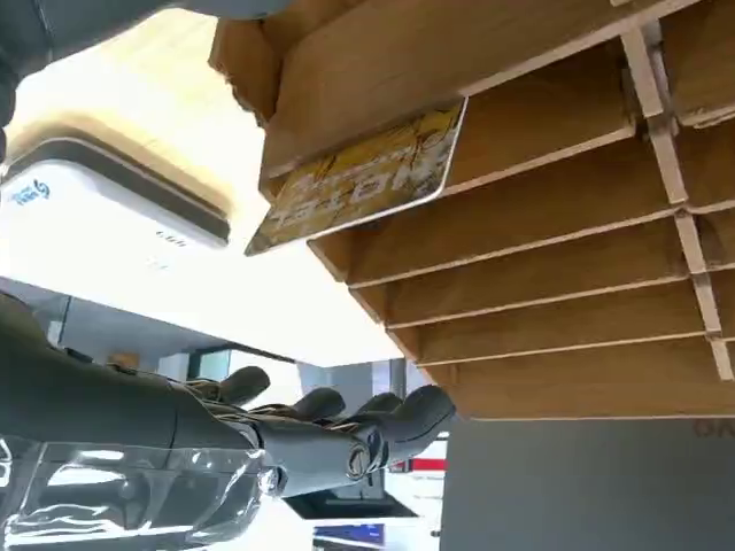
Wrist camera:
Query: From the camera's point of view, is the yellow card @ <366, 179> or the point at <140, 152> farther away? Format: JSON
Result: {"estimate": "point at <140, 152>"}
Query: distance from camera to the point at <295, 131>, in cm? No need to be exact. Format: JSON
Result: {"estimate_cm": 14}
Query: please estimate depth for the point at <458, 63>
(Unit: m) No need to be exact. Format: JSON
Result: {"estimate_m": 0.12}
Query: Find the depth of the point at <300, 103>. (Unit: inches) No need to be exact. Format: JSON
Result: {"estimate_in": 6}
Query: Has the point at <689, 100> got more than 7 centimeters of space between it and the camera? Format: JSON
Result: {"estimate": true}
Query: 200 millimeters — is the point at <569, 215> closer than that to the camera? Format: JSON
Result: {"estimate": true}
